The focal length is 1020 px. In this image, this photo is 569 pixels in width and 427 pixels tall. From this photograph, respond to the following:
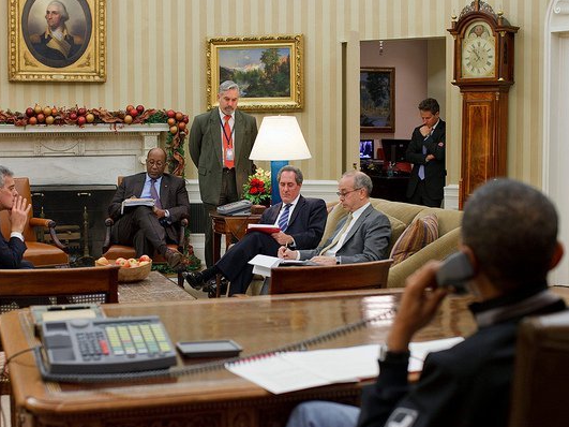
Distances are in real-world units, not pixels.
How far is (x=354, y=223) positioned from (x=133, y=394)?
177 inches

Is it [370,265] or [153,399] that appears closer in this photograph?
[153,399]

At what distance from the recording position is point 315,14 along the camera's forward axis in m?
10.8

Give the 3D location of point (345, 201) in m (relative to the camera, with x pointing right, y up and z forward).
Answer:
(0.40, 0.08, 6.71)

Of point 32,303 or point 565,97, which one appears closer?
point 32,303

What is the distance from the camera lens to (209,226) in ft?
31.3

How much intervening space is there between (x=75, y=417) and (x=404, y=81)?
43.8 feet

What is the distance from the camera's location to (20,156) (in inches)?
410

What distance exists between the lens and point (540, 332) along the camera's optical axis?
1765 millimetres

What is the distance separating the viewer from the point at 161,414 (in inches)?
92.2

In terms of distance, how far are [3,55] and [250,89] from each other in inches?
102

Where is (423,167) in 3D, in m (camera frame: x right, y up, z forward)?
(1.44, 0.47, 10.52)

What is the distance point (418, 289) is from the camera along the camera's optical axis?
215 cm

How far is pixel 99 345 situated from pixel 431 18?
8.49 metres

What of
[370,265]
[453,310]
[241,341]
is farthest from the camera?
[370,265]

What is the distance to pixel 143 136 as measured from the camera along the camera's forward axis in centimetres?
1069

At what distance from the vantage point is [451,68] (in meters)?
10.2

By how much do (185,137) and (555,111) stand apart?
12.4 feet

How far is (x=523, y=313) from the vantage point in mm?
1989

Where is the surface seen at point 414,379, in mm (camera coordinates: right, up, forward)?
(316, -404, 2492)

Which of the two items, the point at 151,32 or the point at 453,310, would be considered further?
the point at 151,32

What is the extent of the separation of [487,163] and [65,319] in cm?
732

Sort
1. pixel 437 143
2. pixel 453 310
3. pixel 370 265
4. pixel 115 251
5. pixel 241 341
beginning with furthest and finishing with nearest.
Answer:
pixel 437 143
pixel 115 251
pixel 370 265
pixel 453 310
pixel 241 341
